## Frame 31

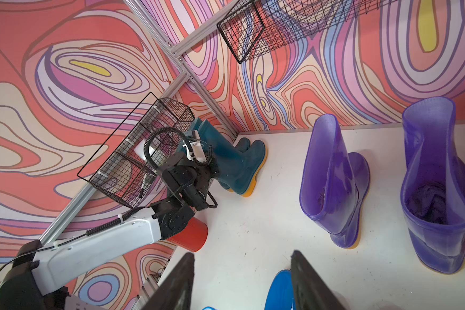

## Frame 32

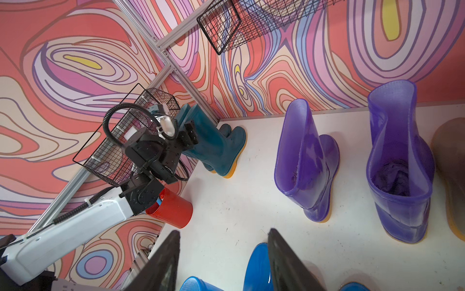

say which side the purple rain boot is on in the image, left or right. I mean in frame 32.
Right.
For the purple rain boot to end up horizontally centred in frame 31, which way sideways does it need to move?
Left.
